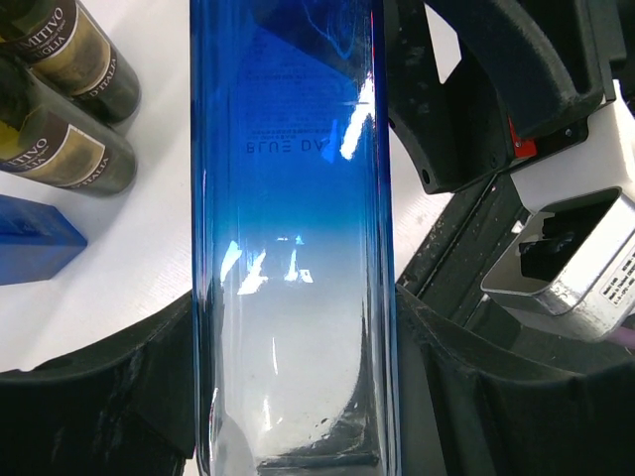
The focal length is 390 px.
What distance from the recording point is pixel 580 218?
4.77 inches

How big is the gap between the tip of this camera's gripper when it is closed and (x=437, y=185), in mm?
75

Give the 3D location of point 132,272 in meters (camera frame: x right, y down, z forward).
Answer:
(-0.202, 0.032, 0.416)

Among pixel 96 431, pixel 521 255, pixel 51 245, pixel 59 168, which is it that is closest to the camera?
pixel 96 431

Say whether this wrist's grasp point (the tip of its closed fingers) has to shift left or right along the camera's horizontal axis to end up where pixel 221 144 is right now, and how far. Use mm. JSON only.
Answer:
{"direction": "left", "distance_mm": 23}

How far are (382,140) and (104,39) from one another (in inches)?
12.86

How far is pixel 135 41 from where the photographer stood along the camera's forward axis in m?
0.423

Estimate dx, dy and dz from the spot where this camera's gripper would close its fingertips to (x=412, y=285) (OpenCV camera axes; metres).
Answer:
(0.113, 0.031, 0.303)

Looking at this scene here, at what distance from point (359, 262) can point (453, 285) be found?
0.371 meters

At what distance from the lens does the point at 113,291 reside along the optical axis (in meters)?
0.414

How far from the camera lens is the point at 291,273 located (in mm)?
116

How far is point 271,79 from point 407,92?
6.3cm

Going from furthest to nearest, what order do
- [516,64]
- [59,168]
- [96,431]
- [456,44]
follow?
[456,44] → [59,168] → [516,64] → [96,431]

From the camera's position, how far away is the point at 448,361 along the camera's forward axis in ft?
0.255

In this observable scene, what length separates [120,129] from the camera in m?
0.419

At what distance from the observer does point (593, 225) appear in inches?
4.42

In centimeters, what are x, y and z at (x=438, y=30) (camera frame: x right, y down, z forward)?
(14.1, -25.5, 46.1)

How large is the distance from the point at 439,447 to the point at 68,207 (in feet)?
1.467

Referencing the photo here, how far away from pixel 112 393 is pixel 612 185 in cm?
13.8

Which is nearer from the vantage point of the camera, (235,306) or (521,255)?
(235,306)

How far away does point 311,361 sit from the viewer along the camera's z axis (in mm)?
115

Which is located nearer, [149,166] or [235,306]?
[235,306]

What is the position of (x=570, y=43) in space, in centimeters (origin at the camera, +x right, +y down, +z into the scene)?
(6.7, -5.3, 10.3)

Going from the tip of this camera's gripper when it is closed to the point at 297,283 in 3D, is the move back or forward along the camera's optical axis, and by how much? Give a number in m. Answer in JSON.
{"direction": "back", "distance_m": 0.033}

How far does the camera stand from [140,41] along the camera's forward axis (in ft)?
1.390

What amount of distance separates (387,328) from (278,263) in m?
0.038

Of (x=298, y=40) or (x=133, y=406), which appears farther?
(x=298, y=40)
